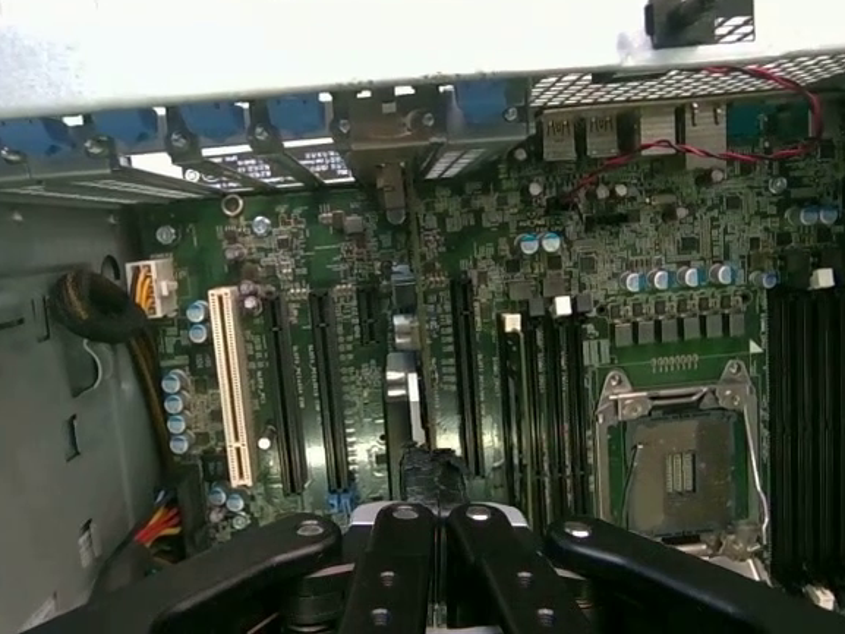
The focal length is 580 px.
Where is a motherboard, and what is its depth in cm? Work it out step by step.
Location: (555, 328)
Opposite edges: (158, 334), (772, 334)
Span in pixels = 772 - 158 = 614 px
Physical span ≈ 27.7 cm
Depth = focal length * physical span / span in pixels = 580 * 27.7 / 614 = 26.2 cm
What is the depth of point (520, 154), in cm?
24.5
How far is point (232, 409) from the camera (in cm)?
24.5
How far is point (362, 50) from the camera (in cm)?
10.0
